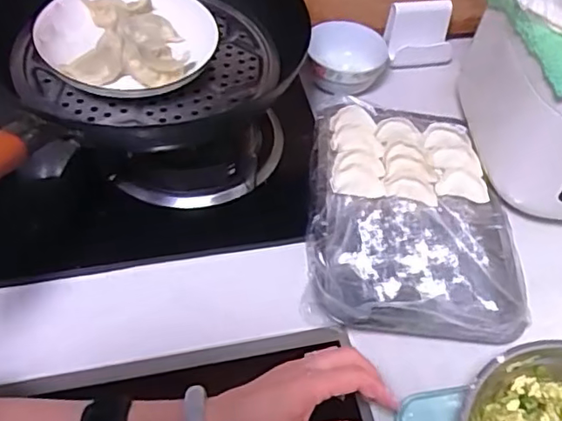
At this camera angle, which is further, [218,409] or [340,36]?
[340,36]

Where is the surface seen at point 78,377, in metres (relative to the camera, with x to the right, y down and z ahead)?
(-0.176, 0.145, 0.501)

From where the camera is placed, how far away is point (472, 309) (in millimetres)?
538

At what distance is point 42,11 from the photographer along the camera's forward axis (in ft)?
1.85

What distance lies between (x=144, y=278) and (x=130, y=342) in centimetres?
6.6

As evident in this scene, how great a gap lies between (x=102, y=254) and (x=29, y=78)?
0.19 meters

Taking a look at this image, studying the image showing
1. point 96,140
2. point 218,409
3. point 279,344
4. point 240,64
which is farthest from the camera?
point 240,64

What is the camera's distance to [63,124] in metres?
0.46

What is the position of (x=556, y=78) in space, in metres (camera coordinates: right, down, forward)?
(0.242, -0.116, 0.494)

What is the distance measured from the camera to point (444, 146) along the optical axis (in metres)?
0.66

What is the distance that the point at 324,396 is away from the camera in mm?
414

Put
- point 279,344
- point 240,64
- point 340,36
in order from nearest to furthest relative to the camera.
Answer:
point 279,344, point 240,64, point 340,36

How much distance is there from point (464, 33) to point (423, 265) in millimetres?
406

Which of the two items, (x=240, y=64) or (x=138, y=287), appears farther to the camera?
(x=240, y=64)

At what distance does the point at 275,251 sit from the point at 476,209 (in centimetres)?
23.3

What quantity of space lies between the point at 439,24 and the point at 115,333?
1.818 ft

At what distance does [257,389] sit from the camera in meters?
0.42

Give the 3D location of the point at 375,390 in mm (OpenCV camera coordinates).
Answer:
(71, 135, 423)

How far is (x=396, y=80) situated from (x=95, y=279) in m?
0.48

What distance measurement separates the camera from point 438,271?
1.883 ft

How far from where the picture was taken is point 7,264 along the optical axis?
0.54 m

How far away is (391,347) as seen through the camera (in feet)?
1.76

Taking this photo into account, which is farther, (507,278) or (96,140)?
(507,278)
